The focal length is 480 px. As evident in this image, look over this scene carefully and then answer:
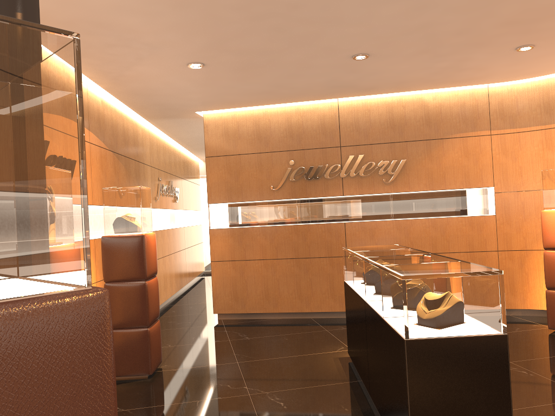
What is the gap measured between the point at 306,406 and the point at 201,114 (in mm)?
5236

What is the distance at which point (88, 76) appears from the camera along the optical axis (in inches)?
216

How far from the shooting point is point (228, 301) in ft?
24.9

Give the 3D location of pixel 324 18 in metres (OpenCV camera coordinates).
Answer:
(0.41, -1.65, 4.19)

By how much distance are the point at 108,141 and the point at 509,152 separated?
5556 mm

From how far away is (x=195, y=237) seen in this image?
41.9 feet

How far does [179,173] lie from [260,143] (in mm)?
4065

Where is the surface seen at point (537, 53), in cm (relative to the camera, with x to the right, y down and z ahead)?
(299, -177, 551)

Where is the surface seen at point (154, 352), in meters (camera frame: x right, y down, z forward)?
(-1.29, 1.52, 5.04)

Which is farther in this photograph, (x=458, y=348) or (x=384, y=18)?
(x=384, y=18)

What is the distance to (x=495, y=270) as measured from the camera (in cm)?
283

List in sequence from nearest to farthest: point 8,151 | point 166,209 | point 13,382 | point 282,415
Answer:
point 13,382
point 8,151
point 282,415
point 166,209

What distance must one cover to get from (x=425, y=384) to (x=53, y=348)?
2462 mm

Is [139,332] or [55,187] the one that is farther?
[139,332]

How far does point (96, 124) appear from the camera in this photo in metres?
5.99

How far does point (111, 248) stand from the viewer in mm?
4972

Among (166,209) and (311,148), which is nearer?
(311,148)

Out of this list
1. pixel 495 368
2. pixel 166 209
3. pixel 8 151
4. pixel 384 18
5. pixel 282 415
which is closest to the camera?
pixel 8 151

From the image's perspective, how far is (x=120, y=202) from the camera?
5012 millimetres

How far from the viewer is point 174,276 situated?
9941 mm

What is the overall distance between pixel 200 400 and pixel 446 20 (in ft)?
13.4

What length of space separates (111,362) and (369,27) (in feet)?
13.8

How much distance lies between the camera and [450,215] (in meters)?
6.99
